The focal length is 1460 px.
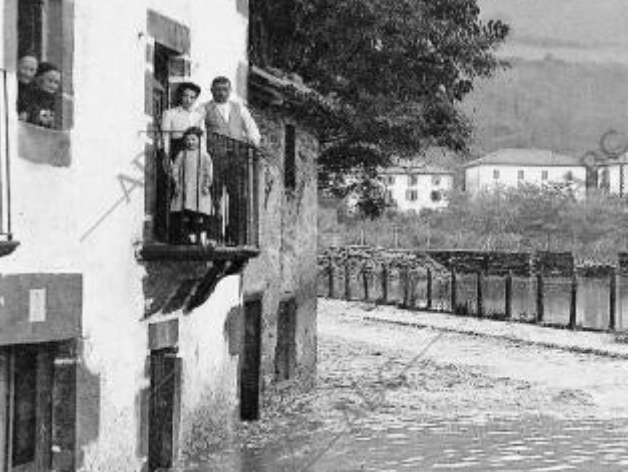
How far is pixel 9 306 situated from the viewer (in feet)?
37.2

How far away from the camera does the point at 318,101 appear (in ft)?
70.0

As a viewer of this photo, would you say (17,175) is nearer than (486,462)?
Yes

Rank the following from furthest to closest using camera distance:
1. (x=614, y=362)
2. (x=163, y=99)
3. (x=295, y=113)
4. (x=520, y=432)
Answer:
(x=614, y=362) > (x=295, y=113) > (x=520, y=432) > (x=163, y=99)

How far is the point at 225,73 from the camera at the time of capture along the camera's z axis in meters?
17.2

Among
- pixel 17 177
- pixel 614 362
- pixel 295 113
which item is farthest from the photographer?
pixel 614 362

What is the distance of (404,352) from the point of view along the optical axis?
103 ft

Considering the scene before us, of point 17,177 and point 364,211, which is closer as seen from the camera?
point 17,177

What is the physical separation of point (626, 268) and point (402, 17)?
48017 mm

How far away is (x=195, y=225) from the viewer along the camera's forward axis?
14432mm

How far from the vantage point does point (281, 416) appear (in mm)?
20023

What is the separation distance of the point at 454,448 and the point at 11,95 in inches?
303

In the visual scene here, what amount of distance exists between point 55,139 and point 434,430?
8153 millimetres

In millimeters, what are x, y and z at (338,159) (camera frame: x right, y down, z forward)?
(464, -1454, 28093)

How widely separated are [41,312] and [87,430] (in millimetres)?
1493

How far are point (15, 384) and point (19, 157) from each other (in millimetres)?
1980

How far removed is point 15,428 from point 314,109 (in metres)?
10.4

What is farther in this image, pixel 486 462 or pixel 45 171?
pixel 486 462

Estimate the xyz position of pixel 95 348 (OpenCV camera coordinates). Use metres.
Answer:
(-1.94, 1.00, 13.20)

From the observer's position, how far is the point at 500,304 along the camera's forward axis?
56.9m

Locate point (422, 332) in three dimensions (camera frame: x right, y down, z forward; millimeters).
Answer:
(2778, 2472, 37489)

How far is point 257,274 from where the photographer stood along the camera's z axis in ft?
67.7

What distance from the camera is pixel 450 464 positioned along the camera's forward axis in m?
15.6
